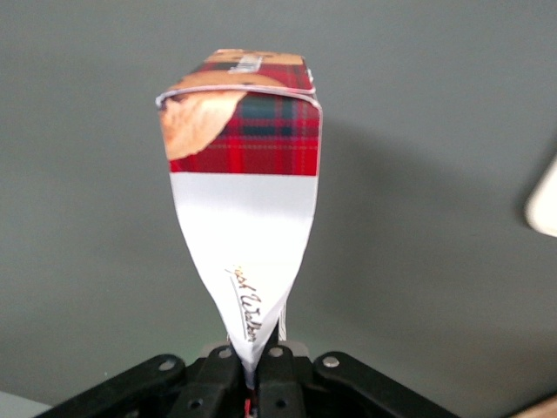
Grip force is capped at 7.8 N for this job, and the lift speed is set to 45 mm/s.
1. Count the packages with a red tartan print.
Just one.
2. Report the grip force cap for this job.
The grip force cap is 7.8 N.
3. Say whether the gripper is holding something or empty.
The gripper is holding a printed package by its narrow end.
4. is point [39, 84] more distant from the lens than the spot located at [248, 183]
(yes/no)
yes
5. How far does the camera sit from the spot located at [543, 204]? Tell me briefly.
Close to 0.380 meters.
6. Find the distance between the spot located at [248, 183] and the spot located at [543, 204]. Tell me briefly.
About 0.419 meters, straight-line.
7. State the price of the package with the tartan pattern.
I can't tell the price of the package from the photo.
8. How far away from the viewer does point [392, 34] sit? Tell me briefly.
Estimated at 0.334 meters.
